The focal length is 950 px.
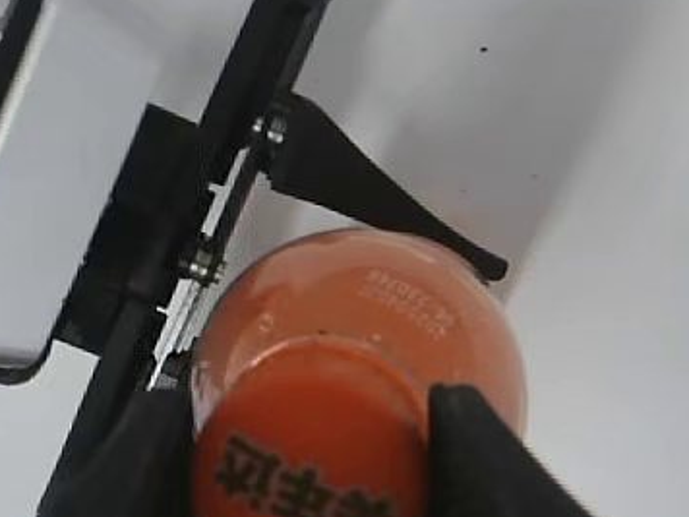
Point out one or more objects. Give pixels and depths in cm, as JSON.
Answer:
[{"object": "orange cap", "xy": [310, 494], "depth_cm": 11.0}]

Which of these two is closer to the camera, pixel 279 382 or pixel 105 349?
pixel 279 382

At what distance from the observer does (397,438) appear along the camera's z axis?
0.112m

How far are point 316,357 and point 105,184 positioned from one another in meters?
0.073

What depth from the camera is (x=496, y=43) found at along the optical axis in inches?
13.40

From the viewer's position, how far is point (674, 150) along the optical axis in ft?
1.094

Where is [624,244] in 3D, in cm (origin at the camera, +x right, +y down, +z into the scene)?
(9.8, -0.5, 33.8)

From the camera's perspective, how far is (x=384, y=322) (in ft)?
0.476

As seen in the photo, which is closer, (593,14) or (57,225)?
(57,225)

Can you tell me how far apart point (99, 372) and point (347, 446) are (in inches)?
5.82

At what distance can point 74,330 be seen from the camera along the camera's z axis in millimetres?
236

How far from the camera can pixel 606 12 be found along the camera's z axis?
0.334 meters

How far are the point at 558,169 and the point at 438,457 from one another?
9.84 inches

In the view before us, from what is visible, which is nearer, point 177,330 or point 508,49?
point 177,330

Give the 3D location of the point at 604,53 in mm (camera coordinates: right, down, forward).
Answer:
(91, -72, 335)

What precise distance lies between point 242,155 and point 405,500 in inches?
5.94

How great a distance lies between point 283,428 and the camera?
0.110m

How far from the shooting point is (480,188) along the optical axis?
1.128 feet
